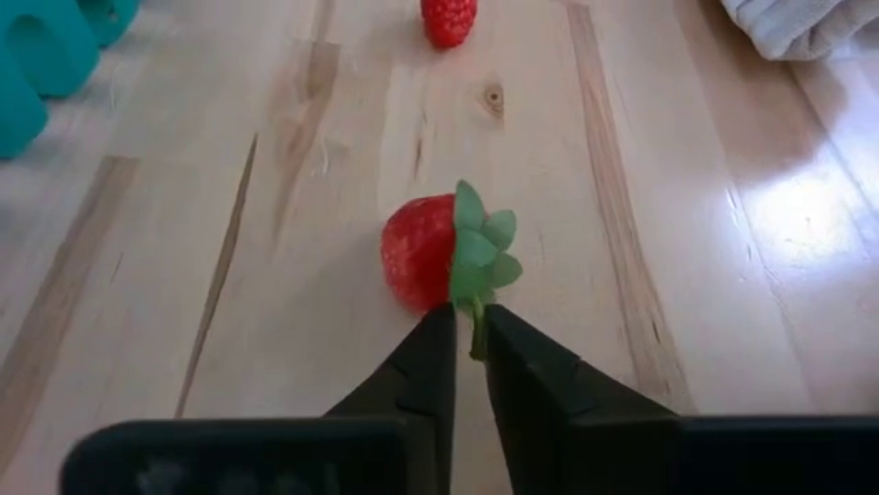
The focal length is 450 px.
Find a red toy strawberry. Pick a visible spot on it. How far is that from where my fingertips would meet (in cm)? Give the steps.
Where the fingertips would meet: pixel (481, 323), depth ~ 10.9 cm
Red toy strawberry: pixel (447, 261), depth ~ 12.0 cm
Ahead = object depth - fingertip depth = 12.0 - 10.9 = 1.1 cm
Right of the fingertips ~ -0.8 cm
Down from the fingertips ~ -1.4 cm
Straight-line distance = sqrt(ahead**2 + right**2 + down**2) = sqrt(1.1**2 + (-0.8)**2 + (-1.4)**2) = 2.0 cm
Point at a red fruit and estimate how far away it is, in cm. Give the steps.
Location: (447, 39)
Edges: (425, 24), (471, 24)
Size in pixels = 471 - 425 = 46 px
Actual size ~ 1.9 cm
Depth = focal length * actual size / size in pixels = 450 * 1.9 / 46 = 18.6 cm
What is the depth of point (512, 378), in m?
0.08
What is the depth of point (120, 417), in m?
0.11
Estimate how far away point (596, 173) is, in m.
0.16
